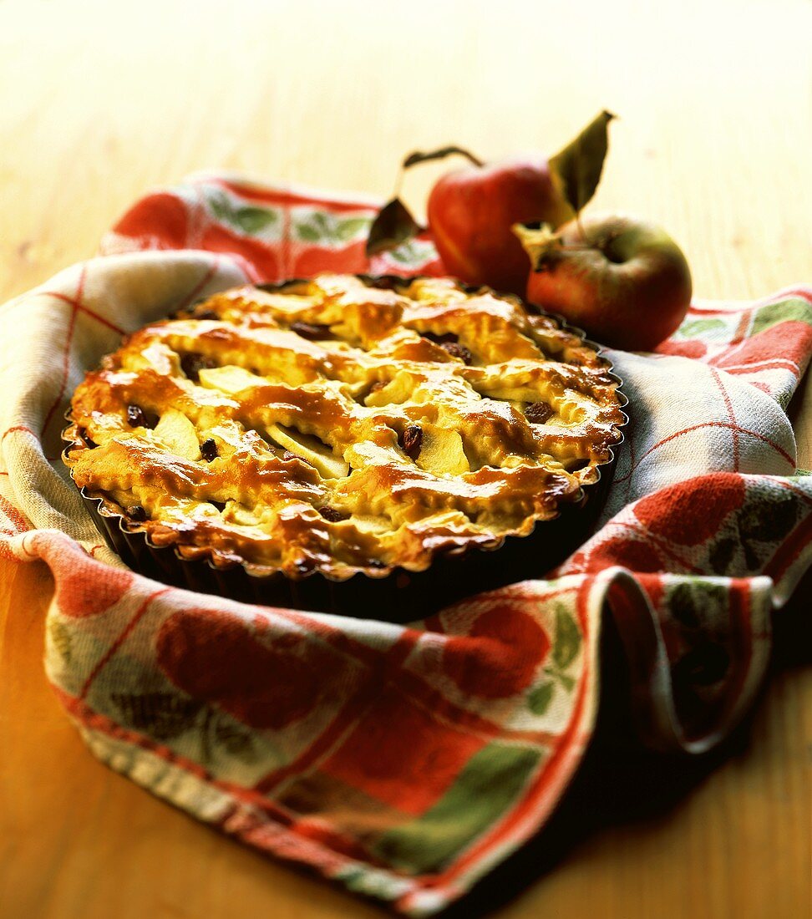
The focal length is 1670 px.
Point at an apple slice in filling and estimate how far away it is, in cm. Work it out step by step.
Location: (310, 451)
Opposite edges: (270, 426), (347, 474)
Span in the image = sqrt((347 - 270)^2 + (474 - 426)^2) = 91 px
True span: about 3.8 cm
Depth = focal length * true span / span in the image = 1670 * 3.8 / 91 = 69.7 cm
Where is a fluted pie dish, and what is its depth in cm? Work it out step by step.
Location: (348, 444)
Opposite edges: (63, 454), (619, 435)
Span in the image = sqrt((619 - 63)^2 + (454 - 435)^2) = 556 px
True span: about 23.2 cm
Depth = focal length * true span / span in the image = 1670 * 23.2 / 556 = 69.7 cm
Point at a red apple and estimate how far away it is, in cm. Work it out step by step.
Location: (610, 278)
Opposite edges: (516, 231), (687, 306)
Span in the image = sqrt((687 - 516)^2 + (306 - 231)^2) = 187 px
True span: about 8.9 cm
Depth = focal length * true span / span in the image = 1670 * 8.9 / 187 = 79.5 cm
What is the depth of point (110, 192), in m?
0.994
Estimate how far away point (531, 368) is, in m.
0.735
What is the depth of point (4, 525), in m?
0.701
